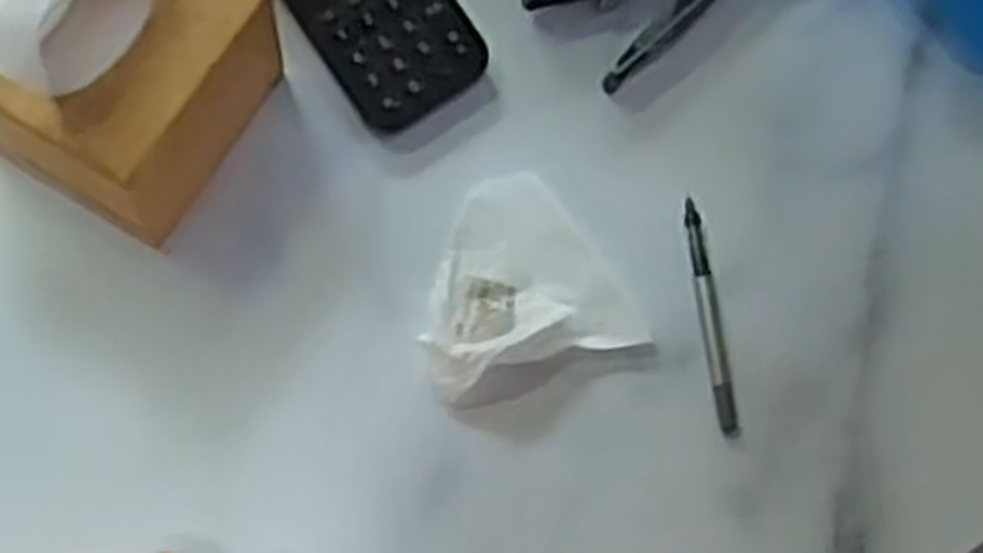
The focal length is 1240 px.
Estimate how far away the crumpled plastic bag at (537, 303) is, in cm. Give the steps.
Opposite edges: (428, 372), (638, 305)
True size across the line of sight ≈ 10.8 cm
Size in the image = sqrt((638 - 428)^2 + (372 - 305)^2) = 220 px
Distance = focal length * true size / size in the image = 1240 * 10.8 / 220 = 60.9 cm
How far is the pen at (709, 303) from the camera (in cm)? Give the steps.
Opposite edges: (689, 197), (730, 437)
True size across the line of sight ≈ 12.3 cm
Size in the image = sqrt((730 - 689)^2 + (437 - 197)^2) = 243 px
Distance = focal length * true size / size in the image = 1240 * 12.3 / 243 = 62.8 cm
